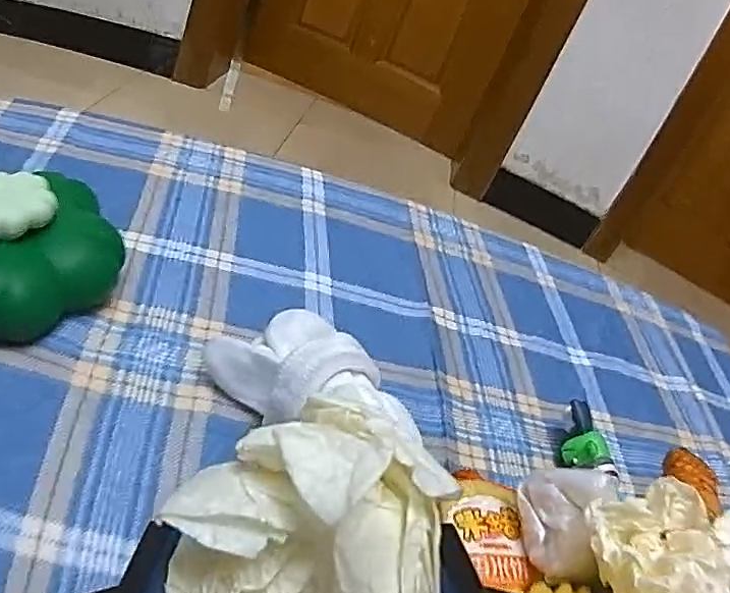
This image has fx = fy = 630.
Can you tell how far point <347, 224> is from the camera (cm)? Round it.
Approx. 35 cm.
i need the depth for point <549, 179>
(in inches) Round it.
Approx. 70 in.
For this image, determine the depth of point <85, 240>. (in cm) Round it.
Approx. 22 cm.
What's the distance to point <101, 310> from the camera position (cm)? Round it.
Approx. 23 cm.
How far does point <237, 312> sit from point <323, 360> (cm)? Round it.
Approx. 8 cm.
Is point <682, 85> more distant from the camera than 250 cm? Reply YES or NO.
NO.
